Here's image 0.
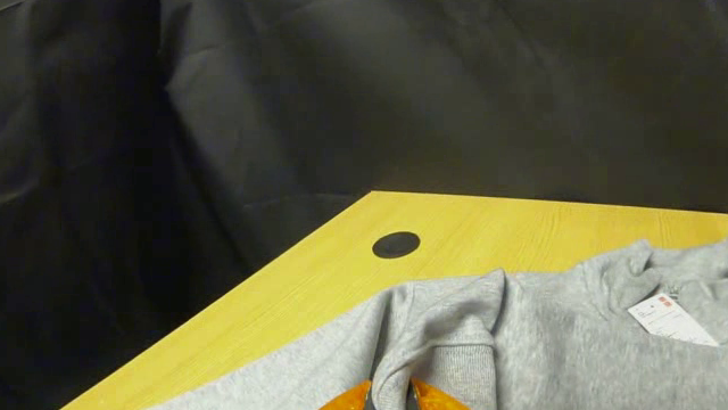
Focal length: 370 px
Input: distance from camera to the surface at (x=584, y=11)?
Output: Around 27.6 centimetres
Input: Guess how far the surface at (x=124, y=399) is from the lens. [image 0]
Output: Around 25.4 centimetres
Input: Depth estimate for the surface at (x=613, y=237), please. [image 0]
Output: Around 31.5 centimetres
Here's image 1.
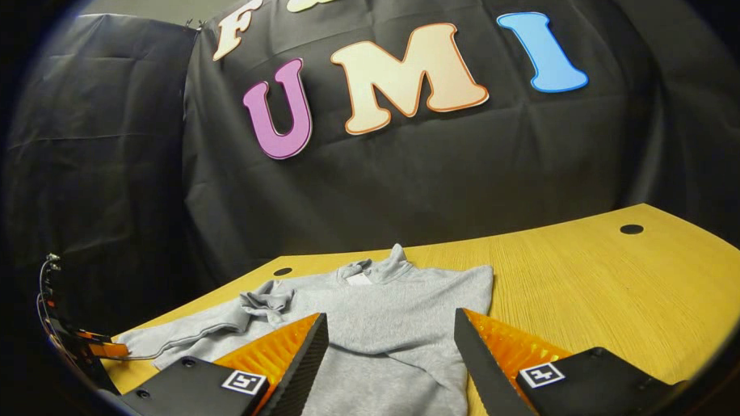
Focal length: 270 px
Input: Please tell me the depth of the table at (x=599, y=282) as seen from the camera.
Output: Around 24.1 centimetres
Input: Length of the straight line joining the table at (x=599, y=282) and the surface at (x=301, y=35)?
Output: Around 104.9 centimetres
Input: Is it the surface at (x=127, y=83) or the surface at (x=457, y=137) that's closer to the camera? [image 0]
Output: The surface at (x=457, y=137)
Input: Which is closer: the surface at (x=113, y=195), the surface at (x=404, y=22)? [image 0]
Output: The surface at (x=404, y=22)
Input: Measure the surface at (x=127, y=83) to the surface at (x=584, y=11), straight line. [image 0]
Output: Around 76.6 centimetres
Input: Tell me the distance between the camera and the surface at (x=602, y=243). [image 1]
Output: Around 33.1 centimetres
